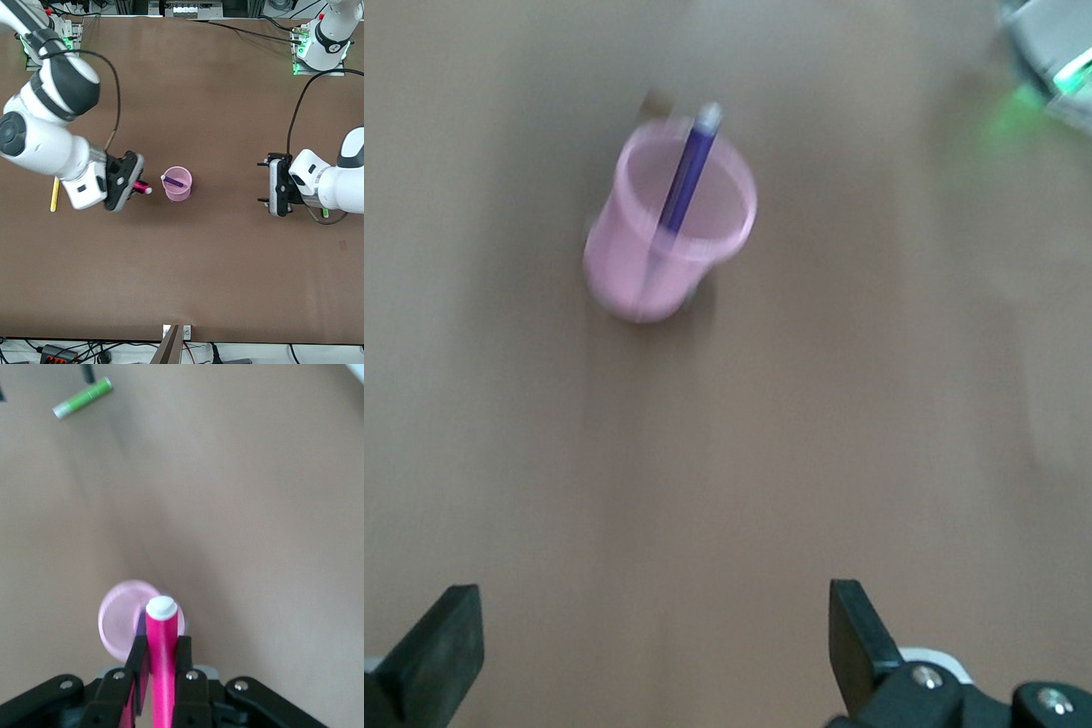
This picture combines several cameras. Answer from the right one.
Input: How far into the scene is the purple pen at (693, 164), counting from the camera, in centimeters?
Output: 36.6 cm.
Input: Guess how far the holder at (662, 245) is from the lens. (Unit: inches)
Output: 13.6 in.
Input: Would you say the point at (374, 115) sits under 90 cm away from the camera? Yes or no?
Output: Yes.
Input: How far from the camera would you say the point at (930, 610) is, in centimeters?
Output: 45.4 cm.
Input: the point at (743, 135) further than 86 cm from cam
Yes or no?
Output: No.
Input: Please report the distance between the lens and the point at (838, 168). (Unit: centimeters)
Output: 56.7 cm.
